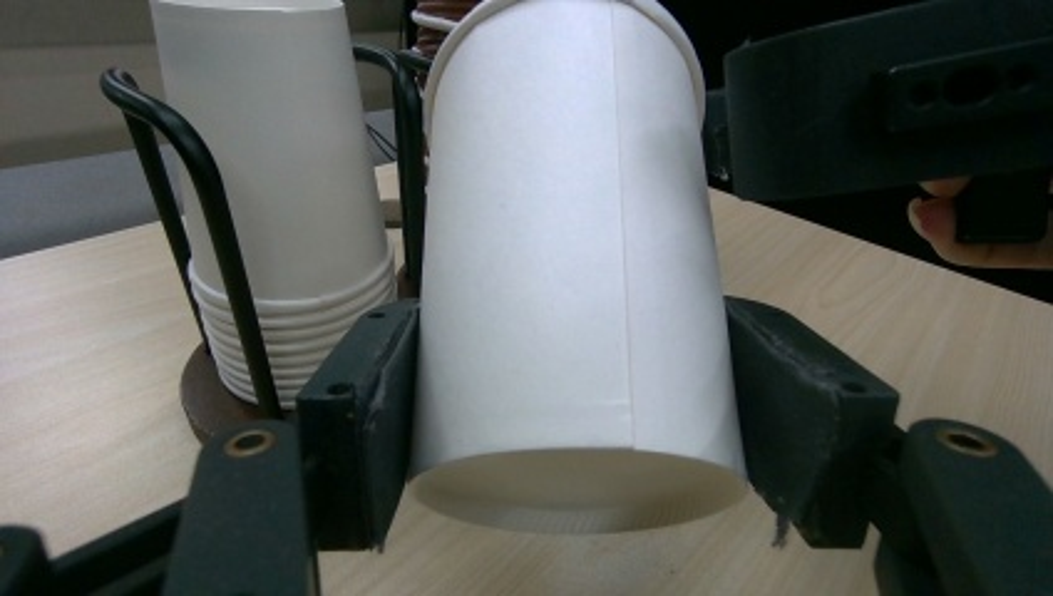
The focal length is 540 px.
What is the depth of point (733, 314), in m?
0.091
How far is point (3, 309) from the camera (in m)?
0.265
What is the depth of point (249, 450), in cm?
6.4
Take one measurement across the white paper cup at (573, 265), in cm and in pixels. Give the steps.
Real size ≈ 4.8 cm
Opposite edges: (425, 265), (716, 265)
Size in the image = 716 - 425 = 291 px
